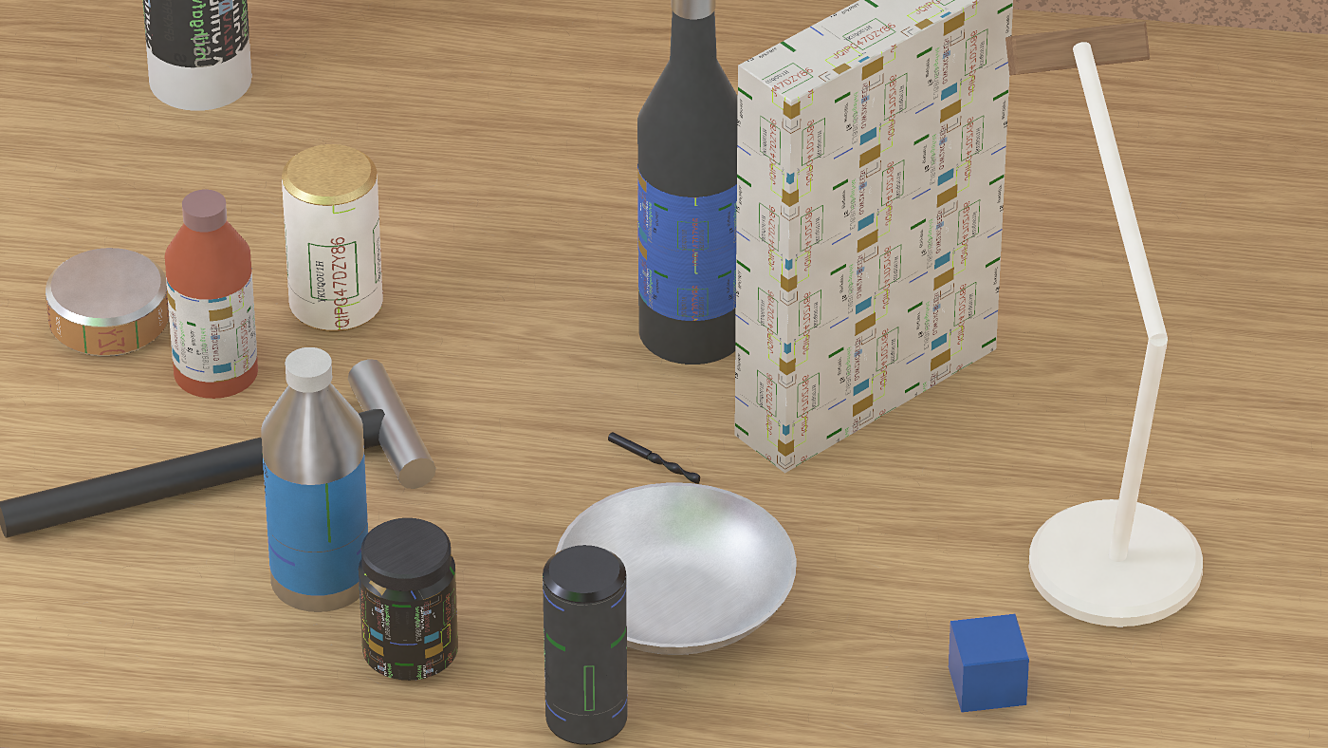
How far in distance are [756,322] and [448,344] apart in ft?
0.88

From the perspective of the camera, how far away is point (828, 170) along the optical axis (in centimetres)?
367.2

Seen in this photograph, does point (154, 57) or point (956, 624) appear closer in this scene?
point (956, 624)

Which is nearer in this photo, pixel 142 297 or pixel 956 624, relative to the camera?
pixel 956 624

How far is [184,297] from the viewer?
12.543 feet

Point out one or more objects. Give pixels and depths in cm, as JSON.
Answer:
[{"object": "can", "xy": [332, 237], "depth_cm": 387.0}, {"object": "jar", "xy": [408, 599], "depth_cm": 361.0}]

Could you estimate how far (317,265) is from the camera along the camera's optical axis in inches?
153.07

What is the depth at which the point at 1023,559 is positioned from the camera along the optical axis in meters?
3.75

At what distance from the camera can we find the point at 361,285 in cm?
390.8

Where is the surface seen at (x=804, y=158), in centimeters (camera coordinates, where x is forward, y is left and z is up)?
(364.8, -9.2, 14.0)

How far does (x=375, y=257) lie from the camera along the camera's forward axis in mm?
3907

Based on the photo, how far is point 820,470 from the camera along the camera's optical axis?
3820mm

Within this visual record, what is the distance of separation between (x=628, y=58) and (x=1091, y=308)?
43.8 cm

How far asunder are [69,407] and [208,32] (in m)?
0.35

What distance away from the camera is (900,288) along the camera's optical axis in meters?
3.80

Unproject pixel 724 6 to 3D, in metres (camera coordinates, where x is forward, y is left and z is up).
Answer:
(4.217, -0.045, 0.277)

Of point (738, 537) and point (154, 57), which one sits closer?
point (738, 537)

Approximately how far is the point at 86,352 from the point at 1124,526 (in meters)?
0.75
